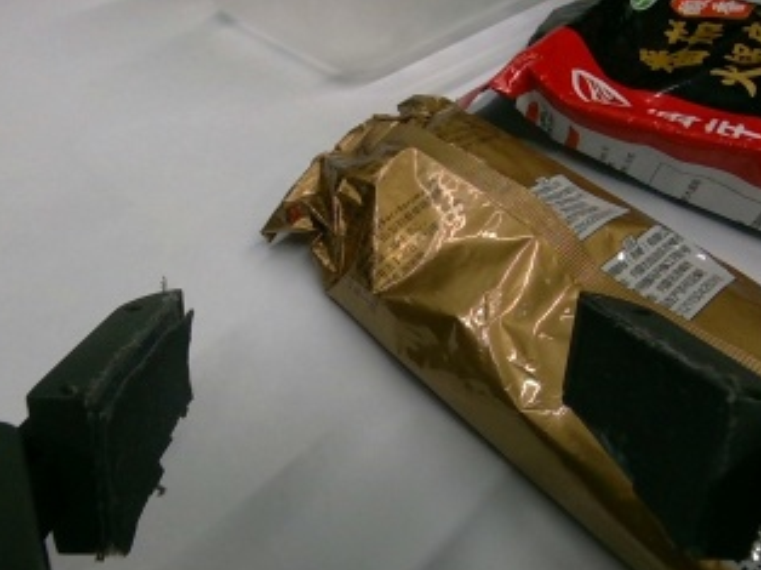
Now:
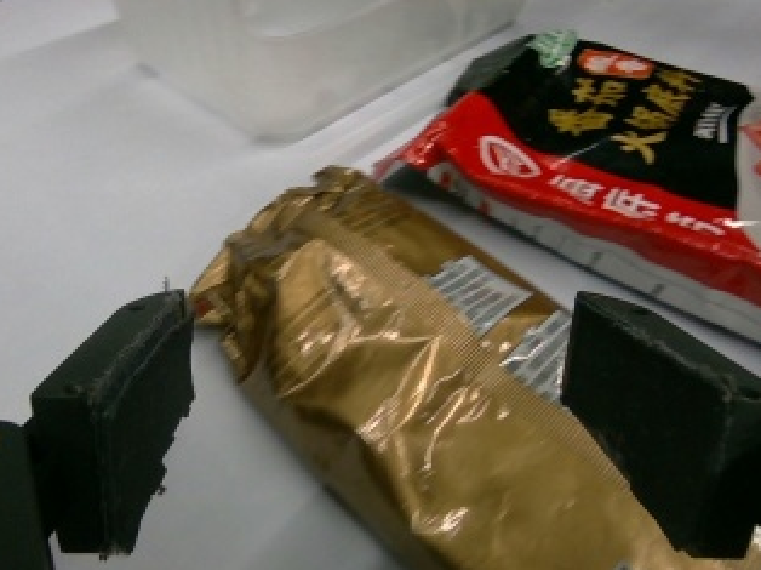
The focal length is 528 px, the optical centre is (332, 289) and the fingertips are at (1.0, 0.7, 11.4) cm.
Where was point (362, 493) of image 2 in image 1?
[462, 382]
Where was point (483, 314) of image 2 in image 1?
[582, 220]
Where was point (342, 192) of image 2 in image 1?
[430, 116]
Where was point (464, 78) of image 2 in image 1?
[545, 24]
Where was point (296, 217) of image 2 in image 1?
[385, 135]
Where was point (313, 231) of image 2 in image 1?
[408, 142]
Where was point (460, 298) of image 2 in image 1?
[558, 206]
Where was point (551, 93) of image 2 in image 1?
[641, 33]
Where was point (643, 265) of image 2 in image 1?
[747, 191]
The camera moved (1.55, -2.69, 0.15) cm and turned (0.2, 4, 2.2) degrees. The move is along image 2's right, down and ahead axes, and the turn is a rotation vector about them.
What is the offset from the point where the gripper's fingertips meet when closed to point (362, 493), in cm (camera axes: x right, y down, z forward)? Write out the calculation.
Same point in image 1: (462, 382)
Lens distortion: small
Without the rotation = (462, 382) rotated by (-0.2, -4, -2.2) degrees = (427, 378)
Shift in y = 378 - 493 = -115 px
Pixels from centre = 378 - 289 = 89 px
Depth = (focal length * move down - pixels from centre * move ahead) / shift = (528 * (-2.69) - 89 * 0.15) / (-115) = (-1420.32 - 13.35) / (-115) = -1433.67 / (-115) = 12.5 cm
Right of the camera = (x - centre x) * depth / focal length = (362 - 332) * 12.5 / 528 = 0.7 cm
Down from the camera = (y - centre y) * depth / focal length = (493 - 289) * 12.5 / 528 = 4.8 cm
From the fingertips = (right, down, depth) - fingertips = (0.7, 4.8, 12.5) - (1.0, 0.7, 11.4) = (-0.3, 4.1, 1.1) cm
Is that point where the fingertips would close? no
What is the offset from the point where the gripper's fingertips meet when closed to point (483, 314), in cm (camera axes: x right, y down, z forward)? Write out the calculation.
Same point in image 1: (582, 220)
Lens distortion: small
Without the rotation = (582, 220) rotated by (-0.2, -4, -2.2) degrees = (535, 215)
Shift in y = 215 - 314 = -99 px
Pixels from centre = 215 - 289 = -74 px
Depth = (focal length * move down - pixels from centre * move ahead) / shift = (528 * (-2.69) - (-74) * 0.15) / (-99) = (-1420.32 - (-11.1)) / (-99) = -1409.22 / (-99) = 14.2 cm
Right of the camera = (x - centre x) * depth / focal length = (483 - 332) * 14.2 / 528 = 4.1 cm
Down from the camera = (y - centre y) * depth / focal length = (314 - 289) * 14.2 / 528 = 0.7 cm
From the fingertips = (right, down, depth) - fingertips = (4.1, 0.7, 14.2) - (1.0, 0.7, 11.4) = (3.1, 0.0, 2.8) cm
Is that point where the fingertips would close? no
